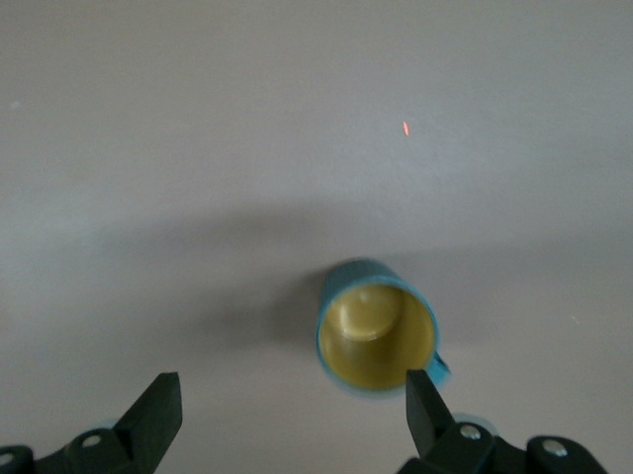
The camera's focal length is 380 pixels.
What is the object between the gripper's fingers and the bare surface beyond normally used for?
It is a mug, normally used for drinking beverages such as coffee or tea.
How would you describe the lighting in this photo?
Dim, with soft shadows
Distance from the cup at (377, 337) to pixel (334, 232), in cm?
10 centimetres
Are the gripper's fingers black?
Yes, the gripper's fingers are black.
